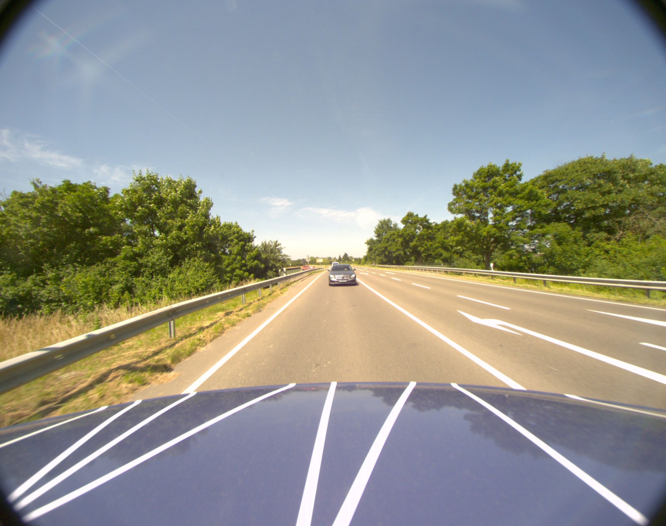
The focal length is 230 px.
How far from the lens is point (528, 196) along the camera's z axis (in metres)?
17.0

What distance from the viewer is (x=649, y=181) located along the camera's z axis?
16.6 m

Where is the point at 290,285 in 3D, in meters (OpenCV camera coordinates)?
(-3.13, 1.43, 16.93)

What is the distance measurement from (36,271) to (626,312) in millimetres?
23655

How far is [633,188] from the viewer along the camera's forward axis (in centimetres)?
1630

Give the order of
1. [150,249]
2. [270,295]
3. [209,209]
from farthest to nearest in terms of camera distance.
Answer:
1. [209,209]
2. [150,249]
3. [270,295]

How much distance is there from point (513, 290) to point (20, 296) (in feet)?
71.9

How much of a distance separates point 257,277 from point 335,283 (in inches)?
712

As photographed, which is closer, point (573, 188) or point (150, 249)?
point (150, 249)

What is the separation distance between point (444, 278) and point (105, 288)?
21.8 m

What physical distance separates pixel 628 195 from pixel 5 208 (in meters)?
37.9

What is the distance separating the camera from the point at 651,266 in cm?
1070

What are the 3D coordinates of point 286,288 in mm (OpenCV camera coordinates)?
(-3164, 1500, 15608)

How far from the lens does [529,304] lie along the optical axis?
827cm

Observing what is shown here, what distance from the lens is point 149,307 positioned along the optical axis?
10561 mm

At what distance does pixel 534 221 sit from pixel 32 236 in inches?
1311

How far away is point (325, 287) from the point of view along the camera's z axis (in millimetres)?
15792

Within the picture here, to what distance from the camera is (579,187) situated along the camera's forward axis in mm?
17706

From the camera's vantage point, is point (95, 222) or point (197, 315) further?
point (95, 222)

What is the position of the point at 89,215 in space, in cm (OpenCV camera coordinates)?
(-1278, -263, 1219)

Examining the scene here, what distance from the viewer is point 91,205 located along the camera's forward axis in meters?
12.0

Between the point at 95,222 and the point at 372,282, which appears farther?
the point at 372,282

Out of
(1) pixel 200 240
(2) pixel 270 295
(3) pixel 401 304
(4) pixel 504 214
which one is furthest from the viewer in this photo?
(4) pixel 504 214
